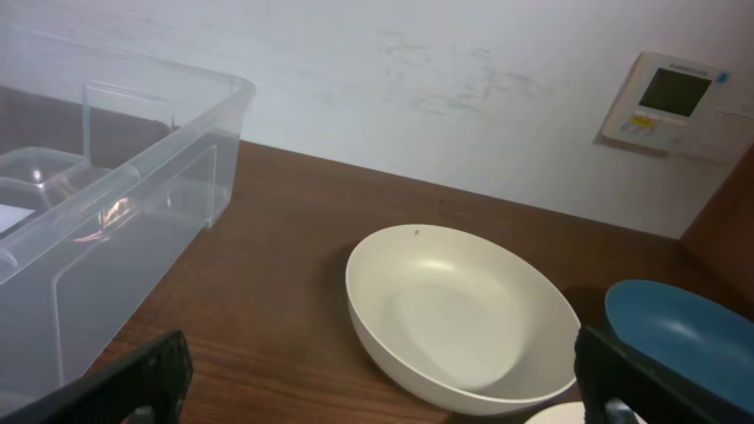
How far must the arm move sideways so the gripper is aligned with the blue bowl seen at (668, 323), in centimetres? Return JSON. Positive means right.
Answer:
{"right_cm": 31.3}
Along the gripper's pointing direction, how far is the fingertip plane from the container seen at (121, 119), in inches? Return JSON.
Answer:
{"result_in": 13.7}
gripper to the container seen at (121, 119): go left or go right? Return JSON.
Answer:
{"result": "left"}
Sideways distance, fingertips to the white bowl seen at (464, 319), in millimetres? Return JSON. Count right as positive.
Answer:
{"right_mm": 85}
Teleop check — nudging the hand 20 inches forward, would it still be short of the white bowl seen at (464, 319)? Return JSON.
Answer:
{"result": false}
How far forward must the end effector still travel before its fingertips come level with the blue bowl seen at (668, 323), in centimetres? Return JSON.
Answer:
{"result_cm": 24.8}
